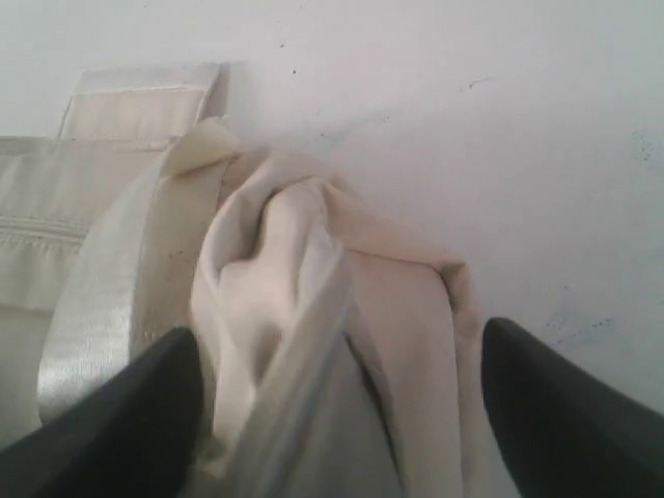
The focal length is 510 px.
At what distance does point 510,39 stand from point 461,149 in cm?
7.3

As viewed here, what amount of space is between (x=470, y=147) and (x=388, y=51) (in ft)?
0.269

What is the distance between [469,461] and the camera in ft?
0.703

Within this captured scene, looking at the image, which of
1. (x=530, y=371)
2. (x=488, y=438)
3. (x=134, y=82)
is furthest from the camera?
(x=134, y=82)

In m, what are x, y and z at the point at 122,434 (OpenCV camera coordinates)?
(-0.033, 0.033, 0.081)

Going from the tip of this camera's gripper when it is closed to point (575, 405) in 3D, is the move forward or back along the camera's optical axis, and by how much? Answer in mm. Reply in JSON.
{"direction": "back", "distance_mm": 40}

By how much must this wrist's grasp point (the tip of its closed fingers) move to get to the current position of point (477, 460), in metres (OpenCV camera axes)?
(0.060, 0.064, 0.095)

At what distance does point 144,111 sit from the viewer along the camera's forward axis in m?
0.337

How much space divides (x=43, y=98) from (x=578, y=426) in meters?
0.395

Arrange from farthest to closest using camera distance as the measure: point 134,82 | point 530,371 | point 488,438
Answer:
1. point 134,82
2. point 488,438
3. point 530,371

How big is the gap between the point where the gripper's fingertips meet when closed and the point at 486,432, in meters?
0.129

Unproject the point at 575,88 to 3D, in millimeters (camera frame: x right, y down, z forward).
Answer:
(128, -72, 270)

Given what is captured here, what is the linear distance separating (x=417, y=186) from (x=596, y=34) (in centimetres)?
12.6

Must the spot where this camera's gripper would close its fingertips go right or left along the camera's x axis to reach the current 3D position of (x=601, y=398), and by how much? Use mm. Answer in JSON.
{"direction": "right", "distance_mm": 41}

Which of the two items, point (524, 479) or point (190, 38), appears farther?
point (190, 38)

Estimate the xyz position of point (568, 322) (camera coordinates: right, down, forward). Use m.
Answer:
(0.107, 0.043, 0.233)

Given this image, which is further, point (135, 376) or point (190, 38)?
point (190, 38)

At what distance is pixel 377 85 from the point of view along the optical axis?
30.1 cm

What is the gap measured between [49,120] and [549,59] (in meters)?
0.323

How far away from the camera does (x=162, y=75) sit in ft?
1.134

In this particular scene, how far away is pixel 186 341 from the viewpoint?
0.111 m

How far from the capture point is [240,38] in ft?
1.115

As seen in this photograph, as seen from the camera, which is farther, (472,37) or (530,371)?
(472,37)

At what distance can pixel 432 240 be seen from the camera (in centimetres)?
25.8

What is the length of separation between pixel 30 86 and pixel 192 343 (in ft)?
1.124

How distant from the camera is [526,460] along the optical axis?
98 millimetres

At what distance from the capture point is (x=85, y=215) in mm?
295
